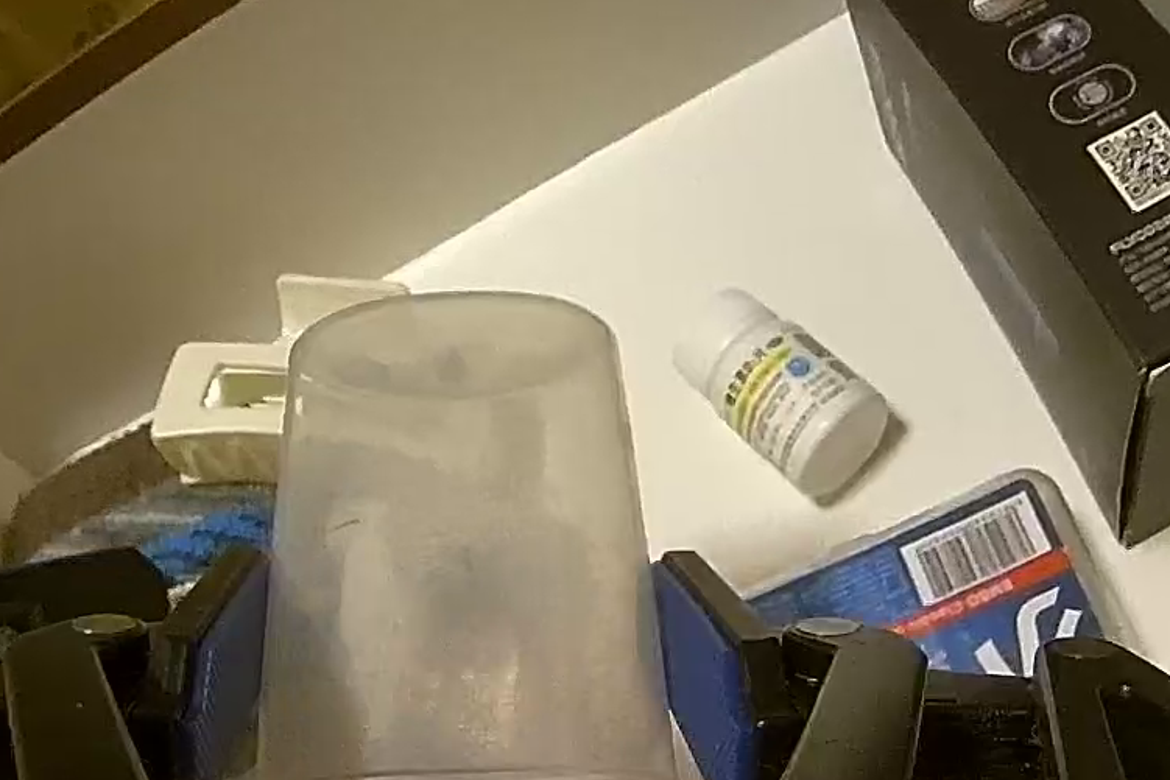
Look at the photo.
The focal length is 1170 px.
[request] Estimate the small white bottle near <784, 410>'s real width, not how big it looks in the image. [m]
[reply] 0.027 m.
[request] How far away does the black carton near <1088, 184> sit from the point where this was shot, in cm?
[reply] 17.4 cm.
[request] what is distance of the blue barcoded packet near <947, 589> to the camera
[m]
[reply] 0.197 m.
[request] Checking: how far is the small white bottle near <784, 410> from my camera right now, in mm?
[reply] 240 mm.
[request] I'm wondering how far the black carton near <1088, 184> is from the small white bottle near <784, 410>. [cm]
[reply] 8.6 cm.
